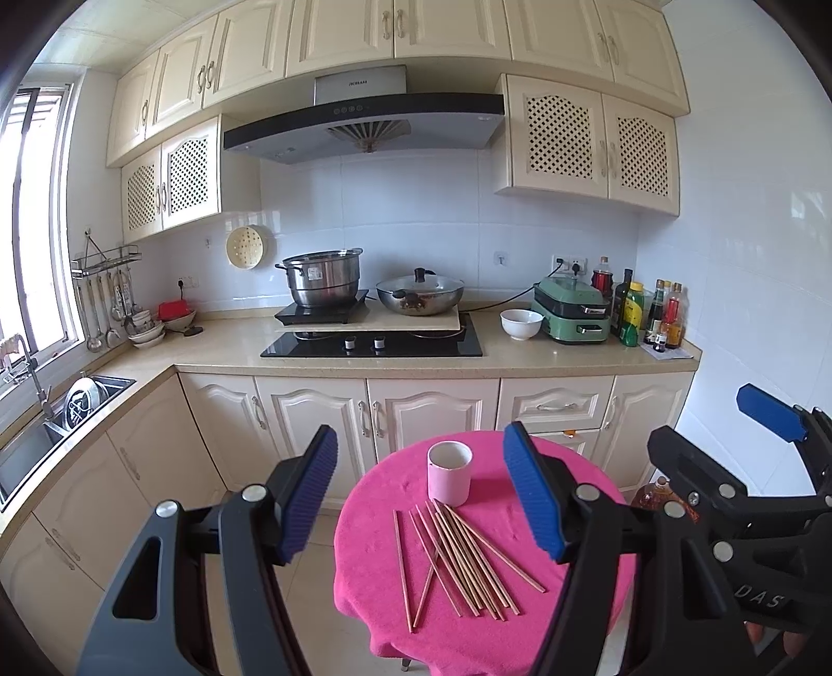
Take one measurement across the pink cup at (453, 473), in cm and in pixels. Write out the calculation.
Real size ≈ 7.8 cm
Edge pixels: (427, 473), (471, 473)
Apparent size = 471 − 427 = 44 px
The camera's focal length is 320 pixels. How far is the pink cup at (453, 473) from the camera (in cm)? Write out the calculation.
Depth = focal length × real size ÷ apparent size = 320 × 7.8 ÷ 44 = 56.7 cm
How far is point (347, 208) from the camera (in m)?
1.301
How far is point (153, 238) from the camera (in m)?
1.220
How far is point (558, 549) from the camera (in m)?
0.064
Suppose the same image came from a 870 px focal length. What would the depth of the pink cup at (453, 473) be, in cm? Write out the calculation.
Depth = focal length × real size ÷ apparent size = 870 × 7.8 ÷ 44 = 154.2 cm
